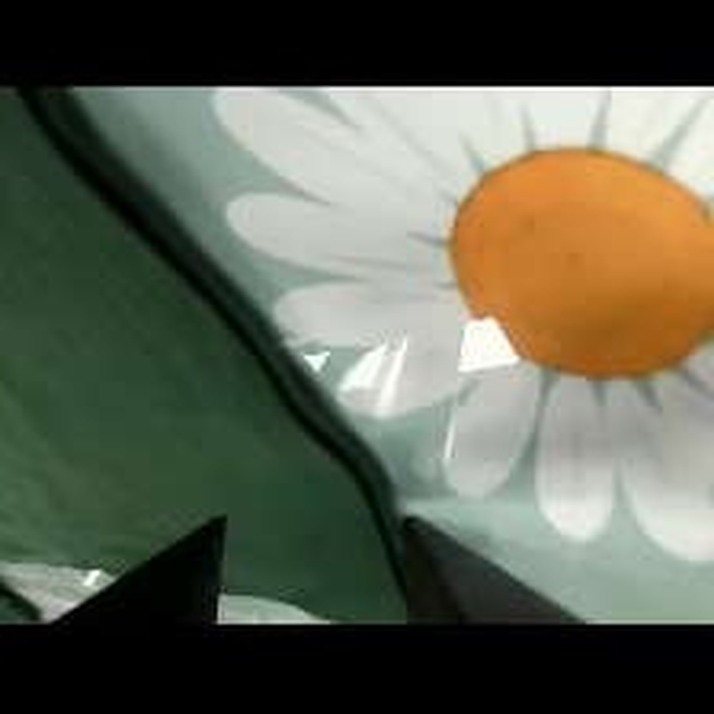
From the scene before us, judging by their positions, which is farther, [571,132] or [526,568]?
[526,568]

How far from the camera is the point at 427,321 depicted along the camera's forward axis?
152 millimetres

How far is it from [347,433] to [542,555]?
61 millimetres

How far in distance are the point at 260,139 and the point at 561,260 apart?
58mm

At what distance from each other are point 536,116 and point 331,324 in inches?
2.69

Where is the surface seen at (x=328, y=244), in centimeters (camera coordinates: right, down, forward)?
(-0.6, -2.3, 14.9)

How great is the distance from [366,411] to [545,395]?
0.158ft

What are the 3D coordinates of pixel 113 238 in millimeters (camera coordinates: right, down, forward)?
(-59, -29, 177)

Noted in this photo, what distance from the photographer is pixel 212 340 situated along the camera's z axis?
0.186 meters

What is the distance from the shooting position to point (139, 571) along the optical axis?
15.0cm

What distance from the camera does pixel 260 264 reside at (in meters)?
0.161

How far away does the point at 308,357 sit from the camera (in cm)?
17.8

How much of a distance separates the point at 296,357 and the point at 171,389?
0.046 metres

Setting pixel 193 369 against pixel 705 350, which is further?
pixel 193 369

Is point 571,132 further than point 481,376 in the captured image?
No

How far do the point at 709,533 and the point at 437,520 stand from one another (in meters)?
0.070

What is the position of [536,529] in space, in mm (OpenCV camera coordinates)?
(45, 44, 188)

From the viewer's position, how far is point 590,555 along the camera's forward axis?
0.608ft

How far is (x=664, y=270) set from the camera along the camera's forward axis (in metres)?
0.121

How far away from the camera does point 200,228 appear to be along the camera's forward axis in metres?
0.162

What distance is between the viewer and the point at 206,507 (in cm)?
24.6
